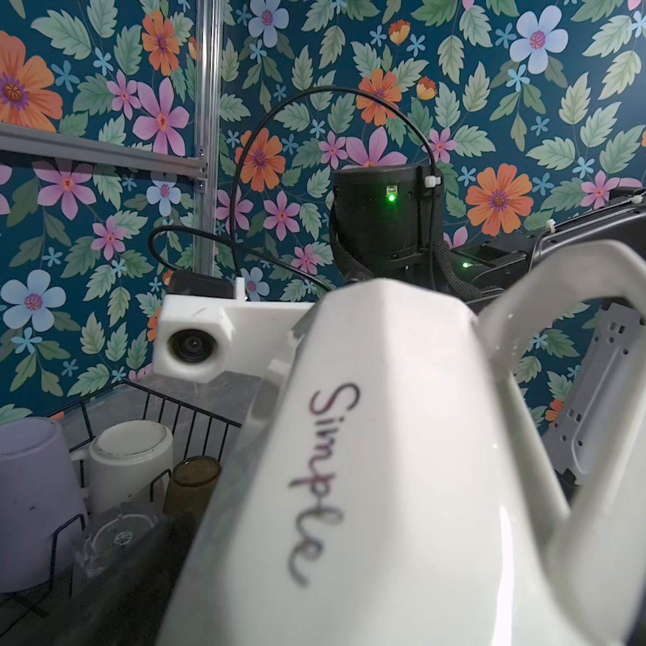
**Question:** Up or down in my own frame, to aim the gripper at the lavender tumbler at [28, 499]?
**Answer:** Move down.

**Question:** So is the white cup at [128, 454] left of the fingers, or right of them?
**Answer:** Should be left.

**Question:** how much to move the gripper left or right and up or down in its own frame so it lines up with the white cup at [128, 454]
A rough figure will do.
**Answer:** It's 0.26 metres left and 0.20 metres down in the gripper's frame.

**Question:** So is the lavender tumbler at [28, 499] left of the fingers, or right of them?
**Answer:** Should be left.

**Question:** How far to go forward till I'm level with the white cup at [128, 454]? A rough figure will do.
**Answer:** Approximately 0.23 metres.

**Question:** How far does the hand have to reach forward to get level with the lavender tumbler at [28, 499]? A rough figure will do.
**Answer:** About 0.16 metres.

